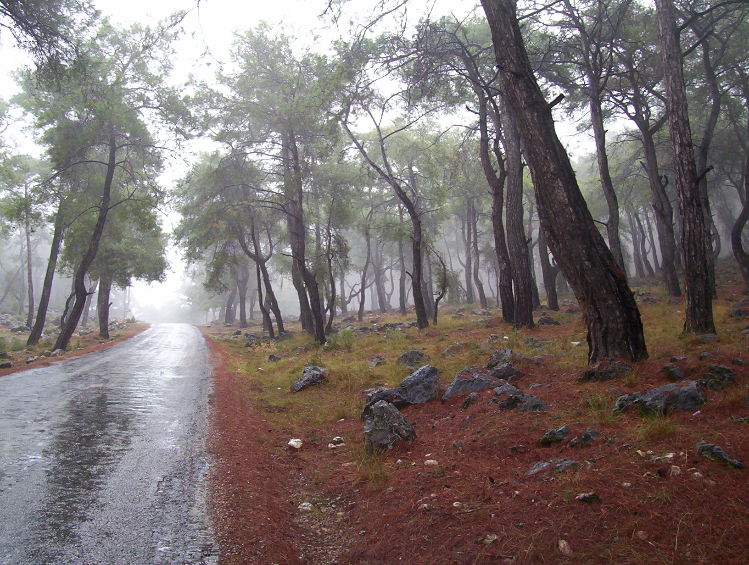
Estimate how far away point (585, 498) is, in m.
5.724
